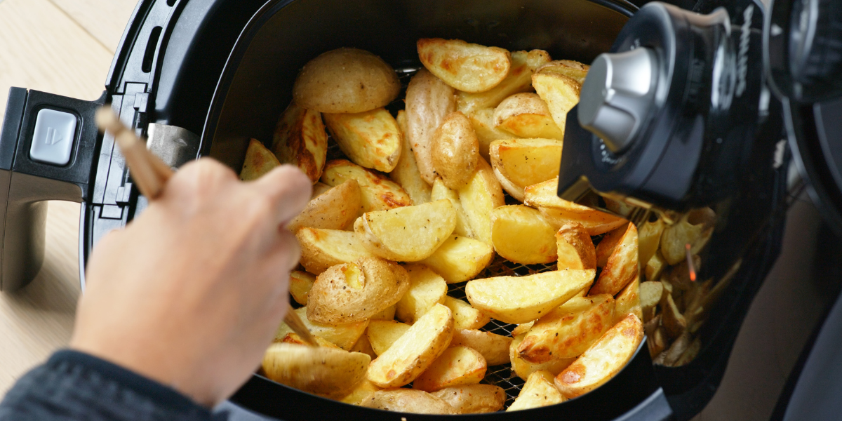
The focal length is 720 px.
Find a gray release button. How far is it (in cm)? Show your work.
Pixel: (53, 136)
Edge pixels: (47, 163), (59, 111)
Span in pixels = √((59 - 47)² + (163 - 111)²) = 53 px
Actual span ≈ 2.6 cm
Depth = focal length × actual span / span in pixels = 720 × 2.6 / 53 = 35.3 cm
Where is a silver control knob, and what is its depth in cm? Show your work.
Pixel: (618, 95)
Edge pixels: (602, 139), (637, 48)
Span in pixels = √((637 - 602)² + (139 - 48)²) = 97 px
Actual span ≈ 3.7 cm
Depth = focal length × actual span / span in pixels = 720 × 3.7 / 97 = 27.5 cm
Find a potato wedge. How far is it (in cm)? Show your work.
Pixel: (525, 294)
Edge pixels: (468, 300), (593, 278)
Span in pixels = √((593 - 468)² + (300 - 278)²) = 127 px
Actual span ≈ 6.6 cm
Depth = focal length × actual span / span in pixels = 720 × 6.6 / 127 = 37.4 cm
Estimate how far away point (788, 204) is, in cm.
24.4
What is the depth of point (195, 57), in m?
0.381
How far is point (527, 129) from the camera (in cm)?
42.6
